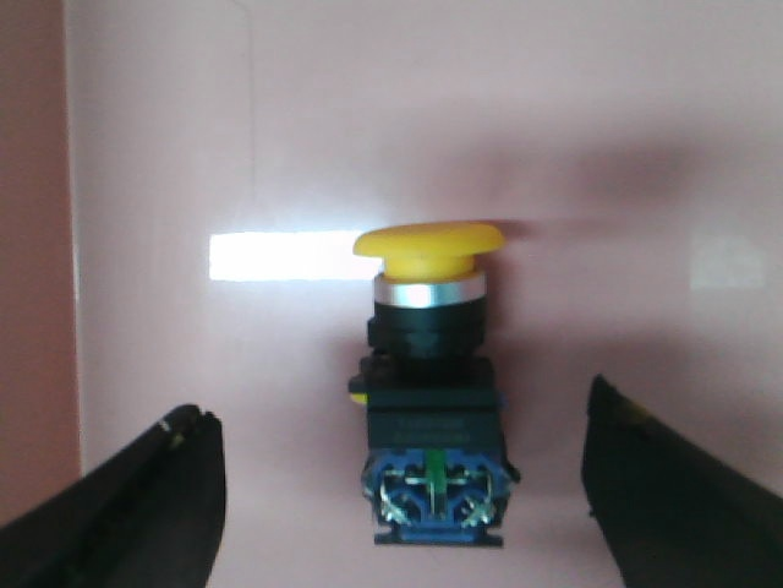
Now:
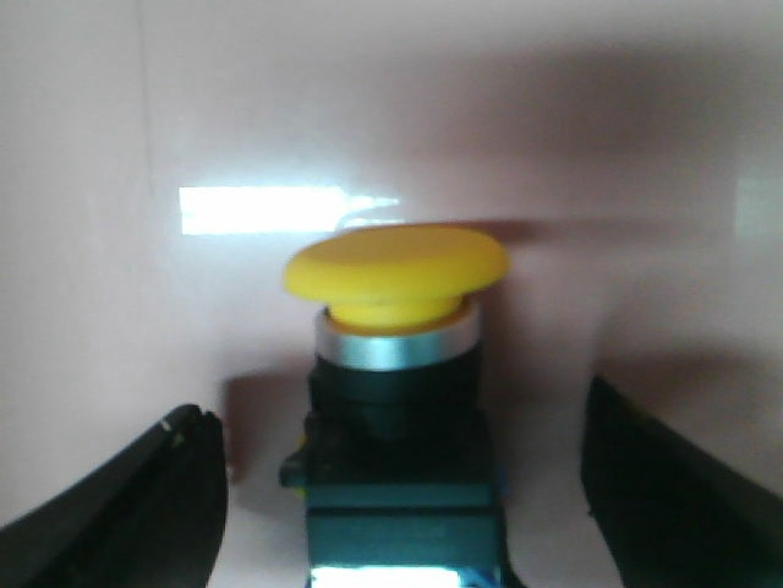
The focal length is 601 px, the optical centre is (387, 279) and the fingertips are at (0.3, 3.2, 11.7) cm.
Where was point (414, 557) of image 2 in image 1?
[441, 443]
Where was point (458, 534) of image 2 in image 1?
[471, 425]
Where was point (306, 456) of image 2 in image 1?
[364, 377]
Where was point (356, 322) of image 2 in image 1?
[403, 277]
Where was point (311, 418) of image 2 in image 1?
[366, 357]
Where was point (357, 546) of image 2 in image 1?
[401, 434]
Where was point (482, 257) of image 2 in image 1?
[487, 234]
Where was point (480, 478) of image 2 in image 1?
[486, 386]
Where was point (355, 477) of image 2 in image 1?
[400, 385]
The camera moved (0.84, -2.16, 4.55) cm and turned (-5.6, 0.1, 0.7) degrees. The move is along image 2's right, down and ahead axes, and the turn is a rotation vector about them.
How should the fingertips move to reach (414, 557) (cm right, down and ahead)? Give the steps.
Same point in image 1: (441, 443)
Lens distortion: small
With the camera's turn undone = (441, 443) rotated by (5.6, -0.1, -0.7) degrees = (440, 381)
Parallax in y = 381 - 557 = -176 px
Pixels from centre = 381 - 279 = 102 px
Depth = (focal length * move down - pixels from centre * move ahead) / parallax = (601 * (-2.16) - 102 * 4.55) / (-176) = (-1298.16 - 464.1) / (-176) = -1762.26 / (-176) = 10.0 cm
Right of the camera = (x - centre x) * depth / focal length = (414 - 387) * 10.0 / 601 = 0.4 cm
Down from the camera = (y - centre y) * depth / focal length = (557 - 279) * 10.0 / 601 = 4.6 cm
From the fingertips = (right, down, depth) - fingertips = (0.4, 4.6, 10.0) - (0.3, 3.2, 11.7) = (0.1, 1.4, -1.7) cm
If I closed now, would that point be between the fingertips? yes
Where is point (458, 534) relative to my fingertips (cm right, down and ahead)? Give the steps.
Same point in image 1: (471, 425)
Lens distortion: small
With the camera's turn undone = (471, 425) rotated by (5.6, -0.1, -0.7) degrees = (470, 363)
Parallax in y = 363 - 534 = -171 px
Pixels from centre = 363 - 279 = 84 px
Depth = (focal length * move down - pixels from centre * move ahead) / parallax = (601 * (-2.16) - 84 * 4.55) / (-171) = (-1298.16 - 382.2) / (-171) = -1680.36 / (-171) = 9.8 cm
Right of the camera = (x - centre x) * depth / focal length = (458 - 387) * 9.8 / 601 = 1.2 cm
Down from the camera = (y - centre y) * depth / focal length = (534 - 279) * 9.8 / 601 = 4.2 cm
From the fingertips = (right, down, depth) - fingertips = (1.2, 4.2, 9.8) - (0.3, 3.2, 11.7) = (0.9, 1.0, -1.9) cm
If I closed now, would that point be between the fingertips? yes
